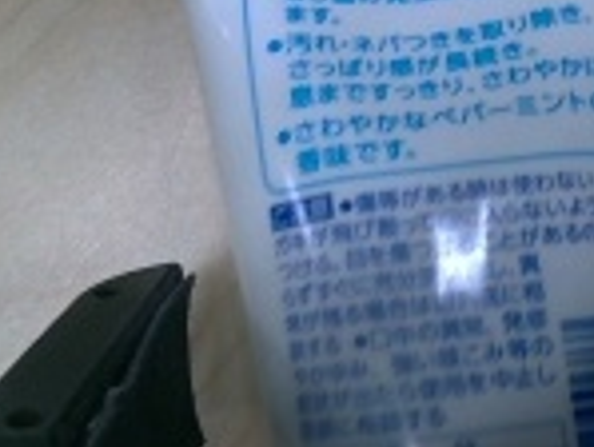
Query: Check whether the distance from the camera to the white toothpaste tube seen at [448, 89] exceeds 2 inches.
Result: yes
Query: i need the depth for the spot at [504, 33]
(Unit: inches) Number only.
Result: 3.8
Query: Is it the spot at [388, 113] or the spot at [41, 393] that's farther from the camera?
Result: spot at [388, 113]
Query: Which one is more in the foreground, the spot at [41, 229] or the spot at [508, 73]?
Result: spot at [508, 73]
